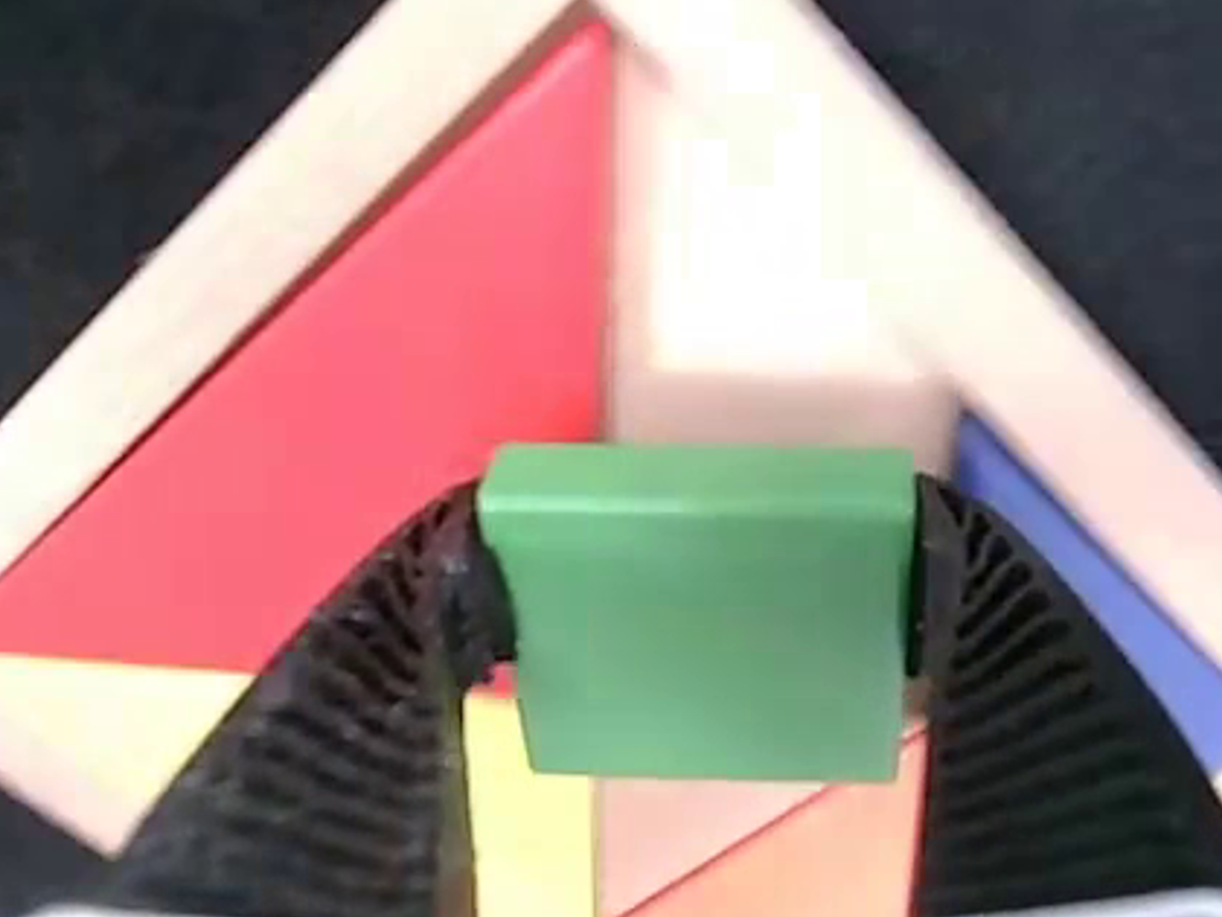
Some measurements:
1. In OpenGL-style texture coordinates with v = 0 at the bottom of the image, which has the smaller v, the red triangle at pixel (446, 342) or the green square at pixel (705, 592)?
The green square
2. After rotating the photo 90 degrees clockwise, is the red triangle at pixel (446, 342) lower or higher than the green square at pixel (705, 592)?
Higher
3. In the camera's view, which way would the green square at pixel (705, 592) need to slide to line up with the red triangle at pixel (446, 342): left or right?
Left
